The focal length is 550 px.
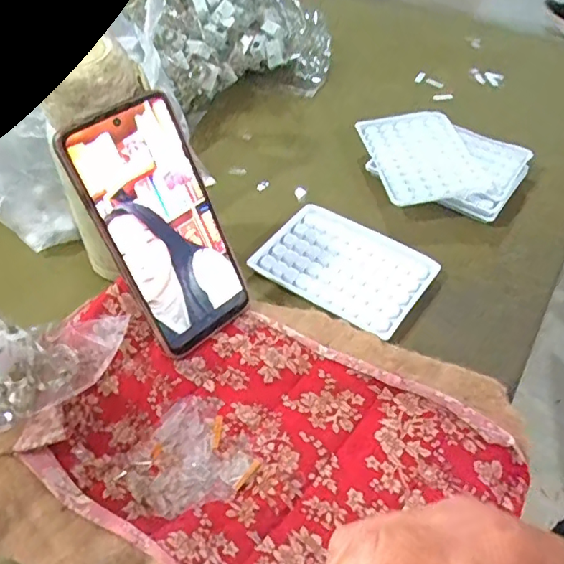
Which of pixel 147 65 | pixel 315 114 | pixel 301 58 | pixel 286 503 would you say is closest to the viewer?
pixel 286 503

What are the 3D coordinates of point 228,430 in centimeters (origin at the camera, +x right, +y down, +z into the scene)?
(-3.4, 9.5, 35.2)

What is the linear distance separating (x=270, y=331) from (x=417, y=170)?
0.758 feet

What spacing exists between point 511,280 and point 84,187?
339 mm

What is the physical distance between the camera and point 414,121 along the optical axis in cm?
57.5

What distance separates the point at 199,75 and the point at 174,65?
0.090ft

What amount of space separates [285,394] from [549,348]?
3.886ft

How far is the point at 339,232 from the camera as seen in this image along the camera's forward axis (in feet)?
1.58

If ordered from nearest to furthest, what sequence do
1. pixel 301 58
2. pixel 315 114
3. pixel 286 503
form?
pixel 286 503 → pixel 315 114 → pixel 301 58

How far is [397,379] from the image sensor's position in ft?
1.21

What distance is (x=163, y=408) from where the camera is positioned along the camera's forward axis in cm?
36.3

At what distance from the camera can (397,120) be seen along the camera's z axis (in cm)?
58.0

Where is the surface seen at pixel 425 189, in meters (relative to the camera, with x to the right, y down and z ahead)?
(0.132, -0.085, 0.507)

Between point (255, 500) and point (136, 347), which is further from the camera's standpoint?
point (136, 347)

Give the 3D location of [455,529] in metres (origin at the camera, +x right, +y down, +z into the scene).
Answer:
(0.064, 0.091, 0.203)

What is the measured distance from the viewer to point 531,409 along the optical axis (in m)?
1.26

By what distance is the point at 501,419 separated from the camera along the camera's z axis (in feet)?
1.17

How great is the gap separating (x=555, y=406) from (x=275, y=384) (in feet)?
3.61

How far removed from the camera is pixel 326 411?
361mm

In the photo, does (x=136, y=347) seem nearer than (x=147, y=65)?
Yes

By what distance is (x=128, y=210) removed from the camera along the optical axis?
34.6cm

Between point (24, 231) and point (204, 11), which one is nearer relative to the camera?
point (24, 231)

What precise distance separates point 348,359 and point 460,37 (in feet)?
2.54
